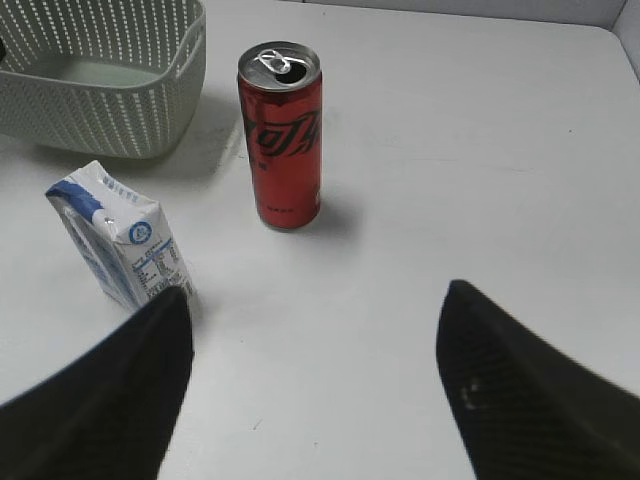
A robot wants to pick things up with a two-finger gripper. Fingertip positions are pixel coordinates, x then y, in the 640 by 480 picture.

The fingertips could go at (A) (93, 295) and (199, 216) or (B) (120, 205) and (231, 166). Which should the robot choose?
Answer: A

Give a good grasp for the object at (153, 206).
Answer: [[48, 248], [173, 208]]

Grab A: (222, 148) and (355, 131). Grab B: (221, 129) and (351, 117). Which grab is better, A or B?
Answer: B

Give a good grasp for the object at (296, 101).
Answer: [[225, 103], [337, 98]]

